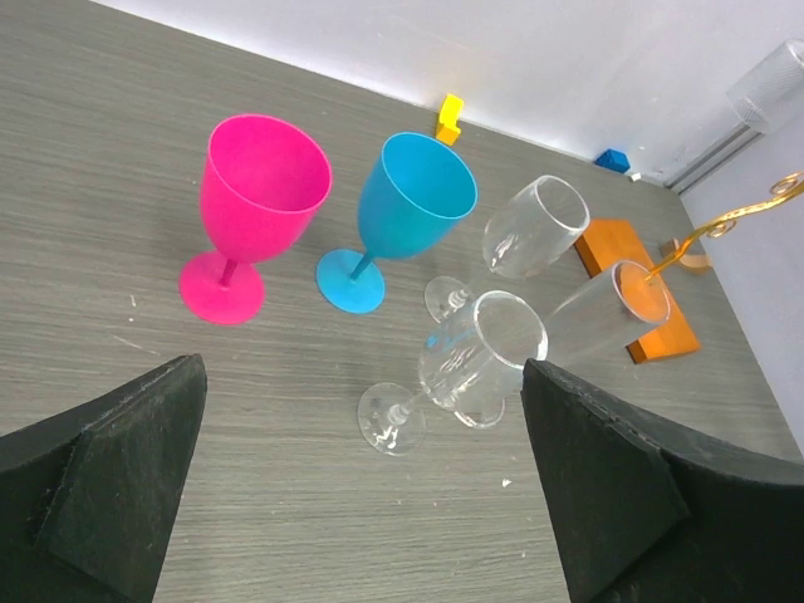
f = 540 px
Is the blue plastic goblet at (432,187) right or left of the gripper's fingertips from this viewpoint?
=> right
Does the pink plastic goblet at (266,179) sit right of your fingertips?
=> no
